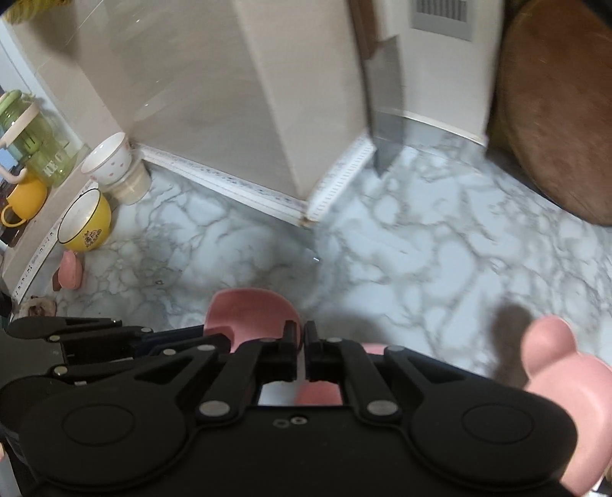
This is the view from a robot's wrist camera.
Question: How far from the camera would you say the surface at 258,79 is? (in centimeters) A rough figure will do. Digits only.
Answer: 17

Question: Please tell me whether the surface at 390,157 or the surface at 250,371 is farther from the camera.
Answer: surface at 390,157

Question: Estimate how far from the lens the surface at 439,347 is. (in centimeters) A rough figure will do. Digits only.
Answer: 26

